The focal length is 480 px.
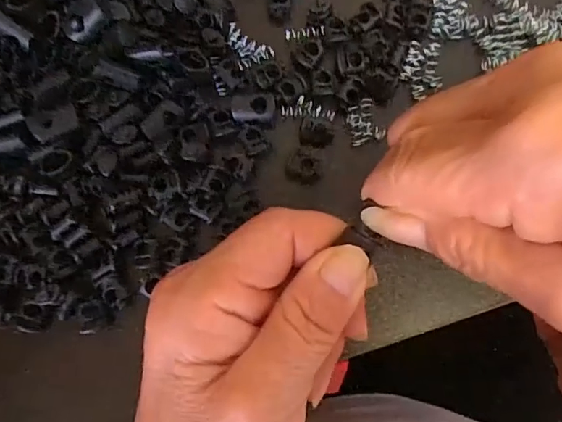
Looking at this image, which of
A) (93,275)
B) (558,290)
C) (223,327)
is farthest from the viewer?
(93,275)

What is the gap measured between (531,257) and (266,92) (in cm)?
14.2

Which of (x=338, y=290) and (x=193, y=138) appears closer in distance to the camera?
(x=338, y=290)

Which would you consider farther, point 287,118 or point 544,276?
point 287,118

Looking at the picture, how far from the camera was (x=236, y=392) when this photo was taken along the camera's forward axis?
0.137m

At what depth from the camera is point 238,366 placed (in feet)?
0.467

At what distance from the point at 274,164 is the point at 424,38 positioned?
94 millimetres

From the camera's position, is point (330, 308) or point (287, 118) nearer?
point (330, 308)

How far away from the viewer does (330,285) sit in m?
0.152

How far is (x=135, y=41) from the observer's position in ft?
0.720

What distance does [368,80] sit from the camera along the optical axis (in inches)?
8.74

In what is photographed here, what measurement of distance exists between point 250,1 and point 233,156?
7.7cm

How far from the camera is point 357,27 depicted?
0.226 meters

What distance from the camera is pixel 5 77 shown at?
0.710 ft

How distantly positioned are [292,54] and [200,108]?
0.050 meters

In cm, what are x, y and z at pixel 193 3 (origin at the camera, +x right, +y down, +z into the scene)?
(-4.1, -9.7, 22.6)

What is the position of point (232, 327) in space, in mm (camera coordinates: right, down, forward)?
(-15, 35, 146)

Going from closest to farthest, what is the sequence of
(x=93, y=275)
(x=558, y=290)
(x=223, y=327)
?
(x=558, y=290) < (x=223, y=327) < (x=93, y=275)

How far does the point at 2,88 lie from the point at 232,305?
15.3 centimetres

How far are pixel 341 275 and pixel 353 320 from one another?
1.35 inches

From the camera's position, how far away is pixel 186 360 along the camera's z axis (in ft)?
0.466

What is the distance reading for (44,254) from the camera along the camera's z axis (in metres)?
0.214

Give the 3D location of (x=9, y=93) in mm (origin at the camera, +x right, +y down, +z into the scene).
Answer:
(-119, -52, 216)
